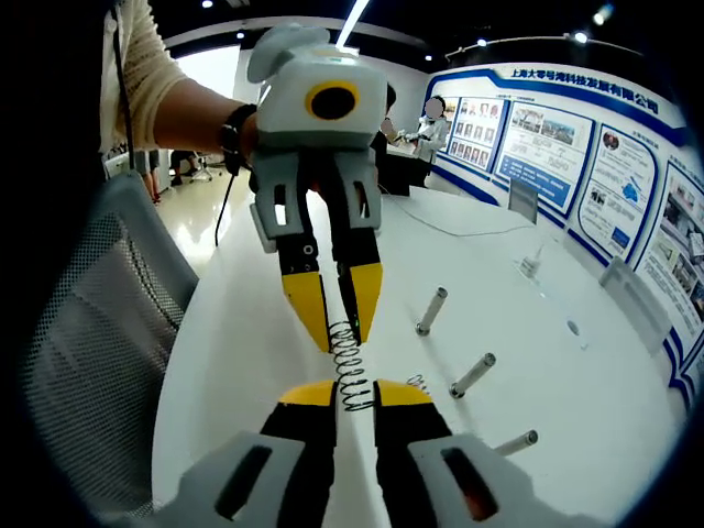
the point at x=453, y=139 observed depth (feet) = 9.7
estimated 3D distance, the point at x=196, y=218 to the point at x=238, y=416 (feet) = 8.0
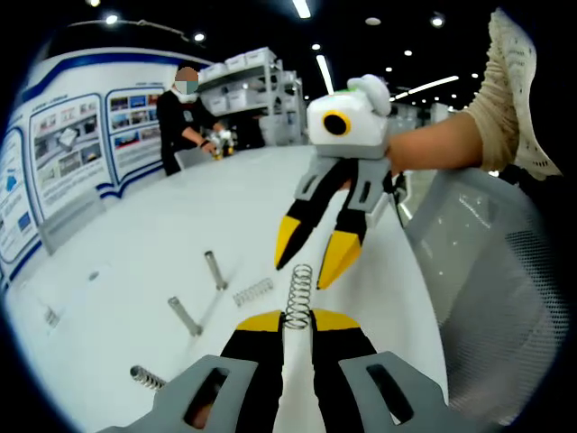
the point at x=197, y=339 observed depth (feet) = 0.5
estimated 3D distance, the point at x=275, y=138 to the point at x=258, y=97 (feet) = 2.6
